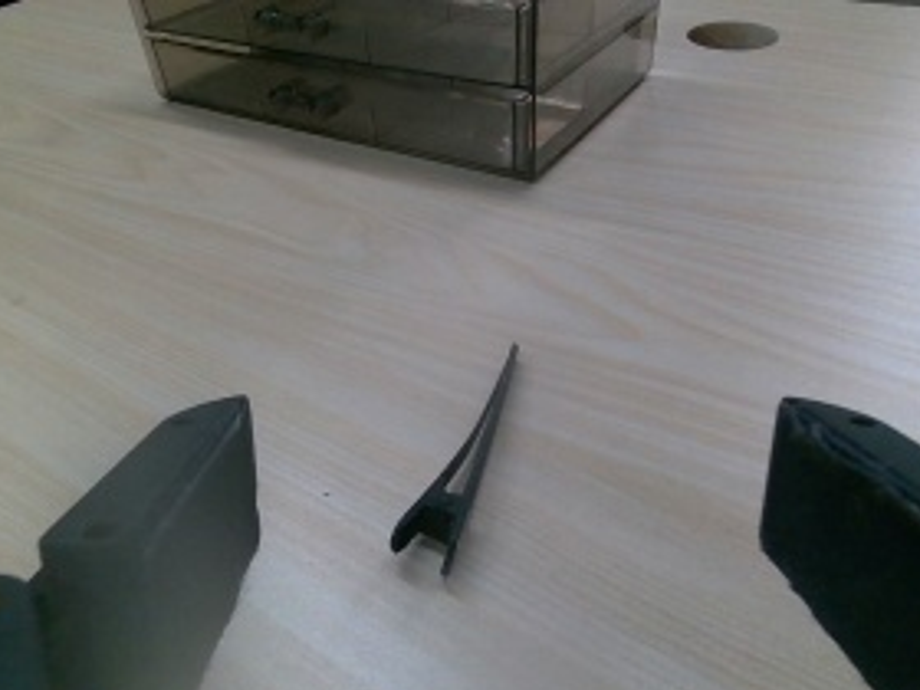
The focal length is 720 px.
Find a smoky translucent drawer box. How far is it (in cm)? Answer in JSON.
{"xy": [501, 129], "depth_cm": 28.5}
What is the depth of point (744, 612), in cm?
15.5
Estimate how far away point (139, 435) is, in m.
0.208
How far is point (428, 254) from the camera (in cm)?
26.3
